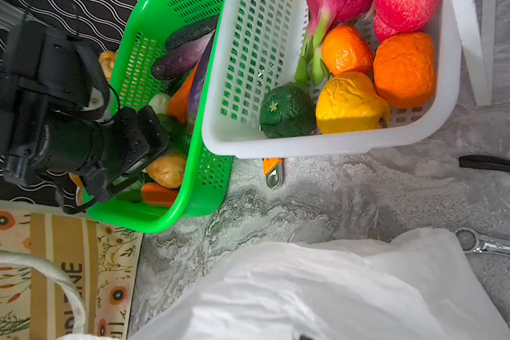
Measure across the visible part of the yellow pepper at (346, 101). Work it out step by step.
Actual size ≈ 6.2 cm
Edges: (316, 105), (382, 98)
Size in the image = √((382 − 316)² + (105 − 98)²) = 66 px
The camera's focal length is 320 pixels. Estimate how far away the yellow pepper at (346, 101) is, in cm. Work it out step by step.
Distance from the camera = focal length × actual size / size in the image = 320 × 6.2 / 66 = 30.1 cm
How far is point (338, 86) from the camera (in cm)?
30.6
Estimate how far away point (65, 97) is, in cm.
30.1
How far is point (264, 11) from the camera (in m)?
0.426
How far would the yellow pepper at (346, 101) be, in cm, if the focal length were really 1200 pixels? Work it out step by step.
Distance from the camera = focal length × actual size / size in the image = 1200 × 6.2 / 66 = 112.7 cm
